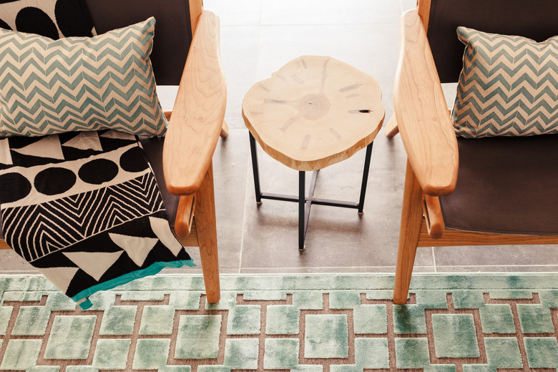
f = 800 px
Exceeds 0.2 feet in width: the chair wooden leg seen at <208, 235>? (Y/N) N
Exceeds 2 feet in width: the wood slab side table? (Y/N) N
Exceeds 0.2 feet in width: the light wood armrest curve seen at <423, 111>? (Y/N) Y
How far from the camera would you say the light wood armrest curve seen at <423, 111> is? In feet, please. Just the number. 6.2
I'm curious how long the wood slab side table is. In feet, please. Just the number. 1.7
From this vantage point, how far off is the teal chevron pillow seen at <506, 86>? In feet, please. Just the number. 6.5
